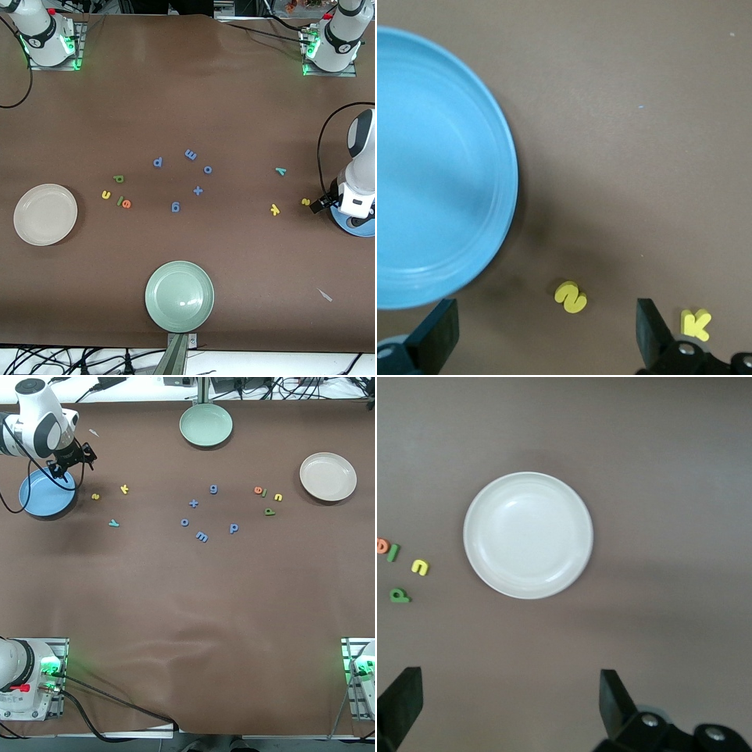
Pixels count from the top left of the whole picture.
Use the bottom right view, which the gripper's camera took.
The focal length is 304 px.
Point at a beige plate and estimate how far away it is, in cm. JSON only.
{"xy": [528, 536], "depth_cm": 48.9}
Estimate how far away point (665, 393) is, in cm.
44.2
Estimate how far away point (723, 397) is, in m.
0.440
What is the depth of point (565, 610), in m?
0.517
